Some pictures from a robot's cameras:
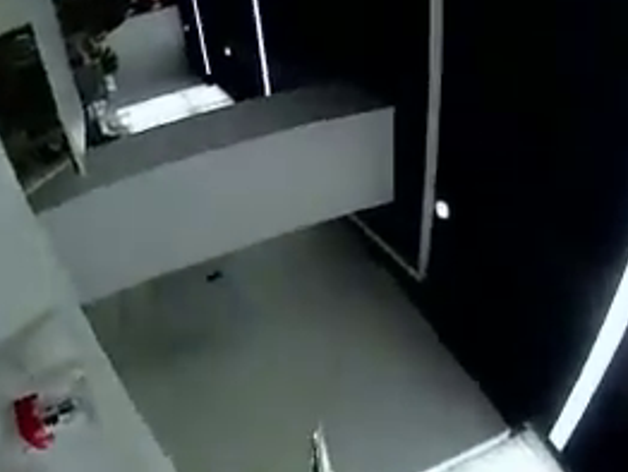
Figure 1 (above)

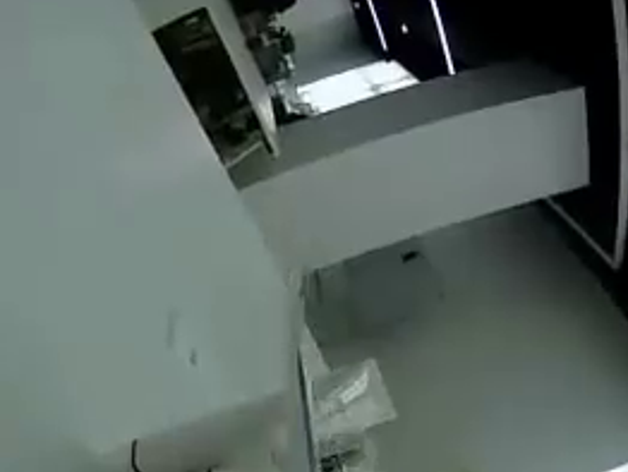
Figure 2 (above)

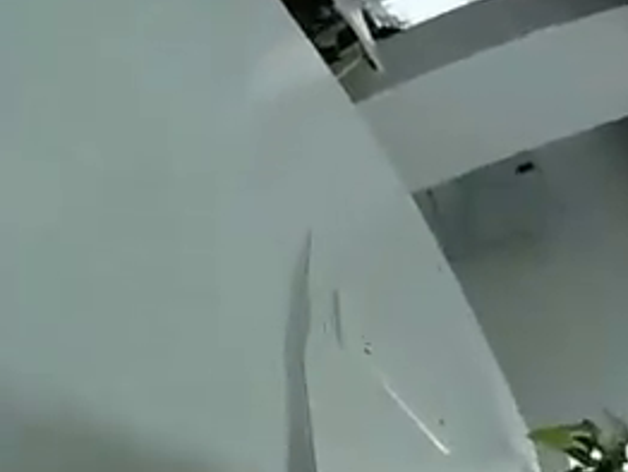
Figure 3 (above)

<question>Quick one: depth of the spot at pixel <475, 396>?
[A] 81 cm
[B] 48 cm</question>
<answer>[A] 81 cm</answer>
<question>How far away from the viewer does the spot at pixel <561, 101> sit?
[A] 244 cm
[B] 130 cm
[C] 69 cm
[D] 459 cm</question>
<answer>[A] 244 cm</answer>
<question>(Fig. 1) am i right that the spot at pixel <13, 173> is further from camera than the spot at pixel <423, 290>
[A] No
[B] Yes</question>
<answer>[A] No</answer>
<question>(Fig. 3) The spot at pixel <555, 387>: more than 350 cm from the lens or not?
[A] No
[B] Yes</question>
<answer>[A] No</answer>
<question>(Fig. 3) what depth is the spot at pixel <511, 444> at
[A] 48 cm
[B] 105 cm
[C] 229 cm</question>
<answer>[B] 105 cm</answer>
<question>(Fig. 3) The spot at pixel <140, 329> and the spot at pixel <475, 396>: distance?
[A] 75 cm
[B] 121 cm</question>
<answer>[A] 75 cm</answer>
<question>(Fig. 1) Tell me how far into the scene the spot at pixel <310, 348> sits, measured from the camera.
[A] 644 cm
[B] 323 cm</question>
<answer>[B] 323 cm</answer>
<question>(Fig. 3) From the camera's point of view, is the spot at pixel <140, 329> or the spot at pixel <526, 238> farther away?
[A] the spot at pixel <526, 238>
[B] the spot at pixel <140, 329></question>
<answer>[A] the spot at pixel <526, 238></answer>
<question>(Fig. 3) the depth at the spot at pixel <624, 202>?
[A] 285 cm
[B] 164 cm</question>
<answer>[A] 285 cm</answer>
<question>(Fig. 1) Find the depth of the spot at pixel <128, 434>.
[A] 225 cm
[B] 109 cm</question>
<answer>[B] 109 cm</answer>
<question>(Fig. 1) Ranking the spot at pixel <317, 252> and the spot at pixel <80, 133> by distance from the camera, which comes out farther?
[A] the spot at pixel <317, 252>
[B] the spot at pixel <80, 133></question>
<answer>[A] the spot at pixel <317, 252></answer>
